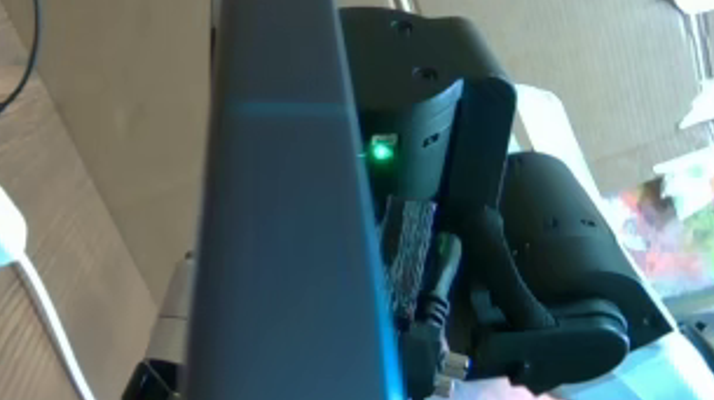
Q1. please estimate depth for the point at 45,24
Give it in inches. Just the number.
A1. 34.3

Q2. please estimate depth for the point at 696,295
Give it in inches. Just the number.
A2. 43.9

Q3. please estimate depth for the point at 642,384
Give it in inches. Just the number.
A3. 13.3

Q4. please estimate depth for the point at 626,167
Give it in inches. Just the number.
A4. 40.3

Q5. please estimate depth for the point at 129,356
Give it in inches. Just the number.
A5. 33.3

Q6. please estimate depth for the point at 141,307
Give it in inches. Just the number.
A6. 37.0

